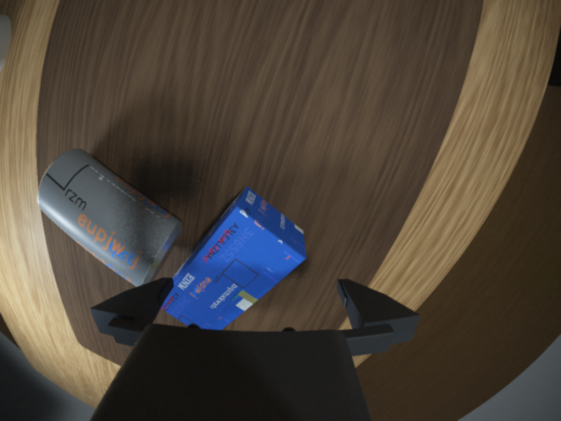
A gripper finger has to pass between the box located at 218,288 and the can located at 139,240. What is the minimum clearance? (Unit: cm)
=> About 1.5 centimetres
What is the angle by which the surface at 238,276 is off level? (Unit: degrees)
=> About 0°
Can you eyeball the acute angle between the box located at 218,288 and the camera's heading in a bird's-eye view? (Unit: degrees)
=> About 37°
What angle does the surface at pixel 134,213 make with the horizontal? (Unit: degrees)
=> About 69°
